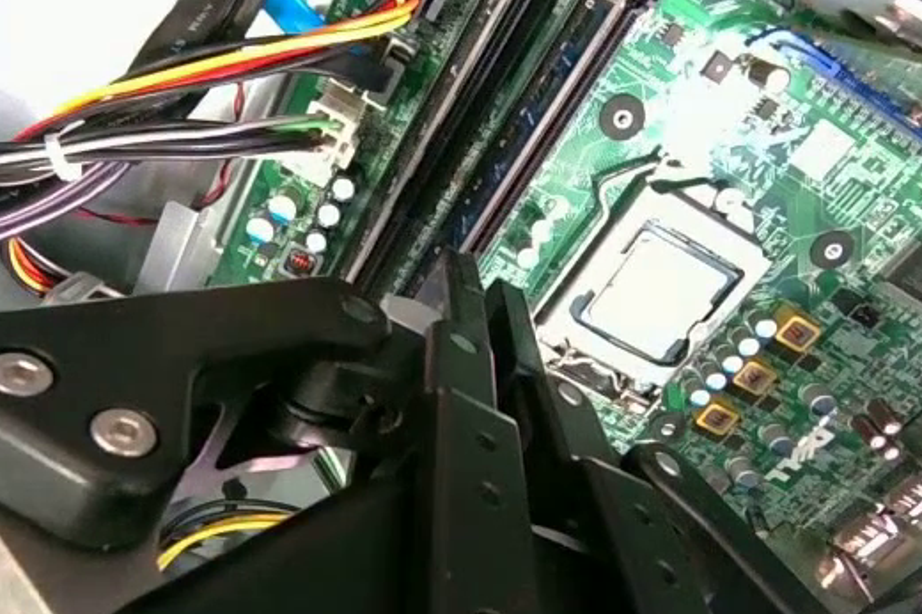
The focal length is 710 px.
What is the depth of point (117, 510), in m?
0.07
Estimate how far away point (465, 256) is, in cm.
16.7
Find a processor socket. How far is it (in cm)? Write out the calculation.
Pixel: (667, 267)
Edge pixels: (611, 372), (706, 185)
Size in the image = √((706 − 611)² + (372 − 185)²) = 210 px
Real size ≈ 6.2 cm
Distance from the camera = focal length × real size ÷ size in the image = 710 × 6.2 ÷ 210 = 21.0 cm
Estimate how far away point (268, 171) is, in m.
0.20
